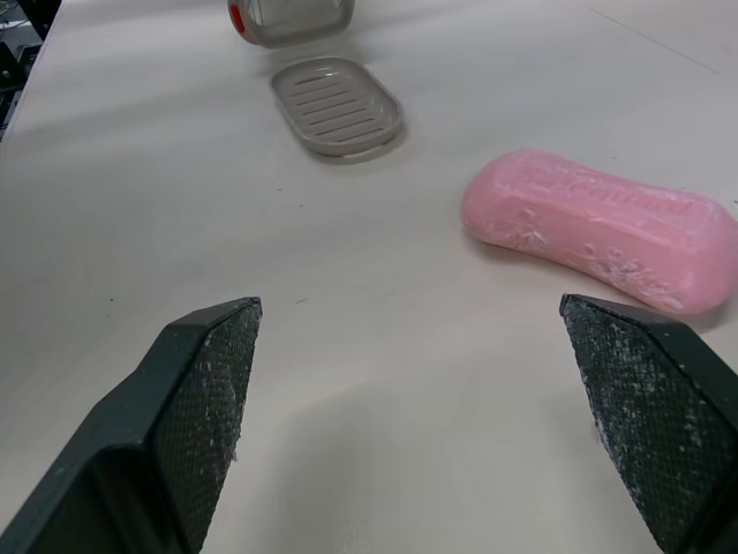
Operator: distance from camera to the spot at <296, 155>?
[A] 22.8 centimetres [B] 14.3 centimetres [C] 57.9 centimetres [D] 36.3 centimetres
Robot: [A] 22.8 centimetres
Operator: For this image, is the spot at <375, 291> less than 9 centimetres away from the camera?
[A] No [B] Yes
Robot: [A] No
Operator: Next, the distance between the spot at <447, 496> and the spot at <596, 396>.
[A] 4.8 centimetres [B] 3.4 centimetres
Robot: [A] 4.8 centimetres
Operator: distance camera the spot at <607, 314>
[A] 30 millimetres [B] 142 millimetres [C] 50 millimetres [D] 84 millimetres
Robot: [D] 84 millimetres
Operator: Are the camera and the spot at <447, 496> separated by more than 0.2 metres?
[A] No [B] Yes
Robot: [A] No
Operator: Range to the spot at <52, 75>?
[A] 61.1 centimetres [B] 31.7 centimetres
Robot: [B] 31.7 centimetres
